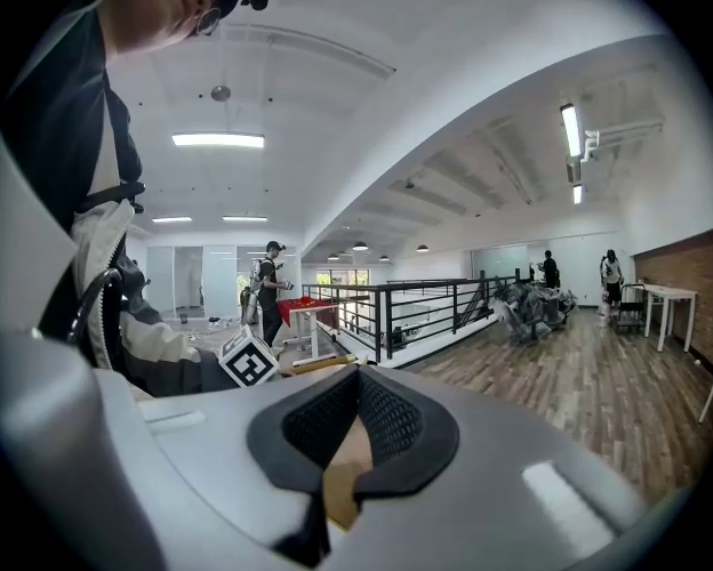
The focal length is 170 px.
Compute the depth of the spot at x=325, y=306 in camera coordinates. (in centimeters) 213.2 centimeters
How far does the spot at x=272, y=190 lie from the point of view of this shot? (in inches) 163.9 inches
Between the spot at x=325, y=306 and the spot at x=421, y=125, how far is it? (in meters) 2.129 meters
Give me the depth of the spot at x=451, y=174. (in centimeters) 320.0 centimeters
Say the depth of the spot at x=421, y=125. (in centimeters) 103.4 centimeters
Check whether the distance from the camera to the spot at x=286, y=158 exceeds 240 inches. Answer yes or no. No
